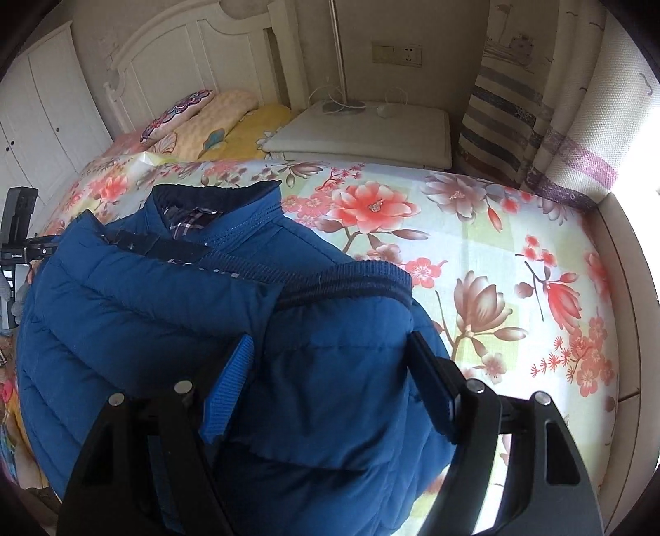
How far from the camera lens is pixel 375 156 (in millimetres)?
573

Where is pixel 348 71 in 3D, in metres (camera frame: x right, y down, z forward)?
(0.071, -0.720, 0.706)

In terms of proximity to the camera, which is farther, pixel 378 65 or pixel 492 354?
pixel 378 65

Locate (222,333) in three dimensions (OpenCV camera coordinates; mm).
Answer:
(-55, 32, 123)

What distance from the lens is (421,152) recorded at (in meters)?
0.537

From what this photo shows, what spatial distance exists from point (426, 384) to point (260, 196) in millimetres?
187

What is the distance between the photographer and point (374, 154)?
0.572 meters

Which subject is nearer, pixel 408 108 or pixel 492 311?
pixel 492 311

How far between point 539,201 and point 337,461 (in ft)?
1.026

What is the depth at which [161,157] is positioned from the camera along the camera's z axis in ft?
1.403

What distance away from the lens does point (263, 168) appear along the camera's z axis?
30.8 cm

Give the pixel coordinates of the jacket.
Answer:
(144, 309)

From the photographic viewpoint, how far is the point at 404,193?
0.808 ft

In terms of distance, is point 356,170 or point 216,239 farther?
point 356,170

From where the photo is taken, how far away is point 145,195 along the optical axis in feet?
1.116

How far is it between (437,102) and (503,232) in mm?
771

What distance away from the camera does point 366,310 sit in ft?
0.365

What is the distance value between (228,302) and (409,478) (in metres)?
0.129
